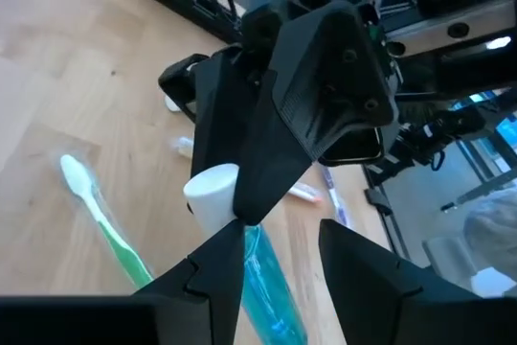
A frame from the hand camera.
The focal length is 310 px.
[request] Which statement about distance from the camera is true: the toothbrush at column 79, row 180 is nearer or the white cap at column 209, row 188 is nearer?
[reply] The white cap is nearer.
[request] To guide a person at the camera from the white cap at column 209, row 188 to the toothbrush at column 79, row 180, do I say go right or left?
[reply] Left.
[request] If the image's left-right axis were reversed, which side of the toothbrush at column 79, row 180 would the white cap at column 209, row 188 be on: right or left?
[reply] Left.
